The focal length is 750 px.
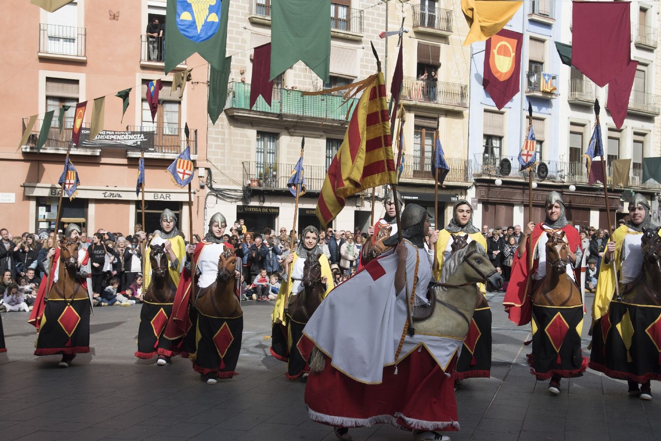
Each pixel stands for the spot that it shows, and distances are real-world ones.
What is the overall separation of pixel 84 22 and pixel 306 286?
20.5 meters

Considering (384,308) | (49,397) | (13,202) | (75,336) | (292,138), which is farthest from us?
(292,138)

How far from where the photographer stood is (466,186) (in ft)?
111

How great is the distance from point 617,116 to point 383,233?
5.68 m

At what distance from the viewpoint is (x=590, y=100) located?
36995mm

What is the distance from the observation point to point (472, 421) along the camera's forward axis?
23.5ft

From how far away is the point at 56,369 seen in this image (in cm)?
997

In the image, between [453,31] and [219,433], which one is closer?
[219,433]

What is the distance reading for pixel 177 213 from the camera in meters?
27.7

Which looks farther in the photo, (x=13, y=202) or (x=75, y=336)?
(x=13, y=202)

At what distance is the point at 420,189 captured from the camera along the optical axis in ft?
108

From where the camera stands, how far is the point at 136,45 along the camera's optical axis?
2694 centimetres

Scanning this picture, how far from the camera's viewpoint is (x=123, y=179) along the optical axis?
26674 millimetres

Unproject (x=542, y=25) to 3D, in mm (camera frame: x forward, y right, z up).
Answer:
(35916, 10131, 9303)

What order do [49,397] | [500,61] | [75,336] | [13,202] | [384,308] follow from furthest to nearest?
[13,202] → [500,61] → [75,336] → [49,397] → [384,308]

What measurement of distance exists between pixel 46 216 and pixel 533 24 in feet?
77.2

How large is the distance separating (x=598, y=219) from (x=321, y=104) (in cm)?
1629

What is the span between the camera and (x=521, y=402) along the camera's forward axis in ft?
26.2

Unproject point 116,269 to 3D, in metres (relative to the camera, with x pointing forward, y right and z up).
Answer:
(19.05, -5.41, -1.25)

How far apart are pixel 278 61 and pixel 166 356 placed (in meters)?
4.64

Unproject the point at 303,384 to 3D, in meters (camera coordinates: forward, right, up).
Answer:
(9.12, -0.32, -1.98)

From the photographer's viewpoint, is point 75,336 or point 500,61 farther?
point 500,61

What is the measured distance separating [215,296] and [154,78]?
19632mm
